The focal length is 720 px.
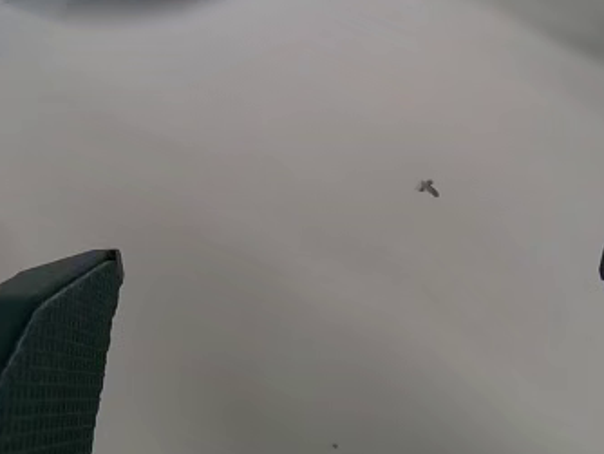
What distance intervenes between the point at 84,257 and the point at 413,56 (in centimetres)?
23.9

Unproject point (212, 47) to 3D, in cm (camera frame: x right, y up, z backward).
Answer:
(-3.8, 7.6, -30.3)

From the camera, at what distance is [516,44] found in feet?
1.056

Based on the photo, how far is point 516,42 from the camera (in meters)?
0.322

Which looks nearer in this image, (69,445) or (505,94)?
(69,445)

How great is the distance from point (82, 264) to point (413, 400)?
12.9cm

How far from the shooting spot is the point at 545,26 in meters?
0.333

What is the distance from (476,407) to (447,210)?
0.076 m

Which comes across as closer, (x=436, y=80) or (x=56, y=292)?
(x=56, y=292)

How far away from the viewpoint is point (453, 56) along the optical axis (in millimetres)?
311

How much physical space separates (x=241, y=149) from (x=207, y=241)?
4.5 cm

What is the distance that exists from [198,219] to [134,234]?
0.84 inches

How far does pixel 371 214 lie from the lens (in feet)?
0.806

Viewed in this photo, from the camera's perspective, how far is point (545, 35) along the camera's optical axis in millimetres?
328

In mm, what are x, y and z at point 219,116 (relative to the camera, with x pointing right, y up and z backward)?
(-32, 43, -274)

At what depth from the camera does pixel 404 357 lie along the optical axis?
0.209 m

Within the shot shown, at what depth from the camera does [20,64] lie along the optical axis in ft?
0.947

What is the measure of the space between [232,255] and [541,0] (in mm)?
220

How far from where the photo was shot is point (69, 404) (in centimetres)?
8.1

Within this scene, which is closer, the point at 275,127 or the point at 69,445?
the point at 69,445

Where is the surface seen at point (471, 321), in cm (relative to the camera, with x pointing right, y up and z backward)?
(5.1, -2.9, -21.8)
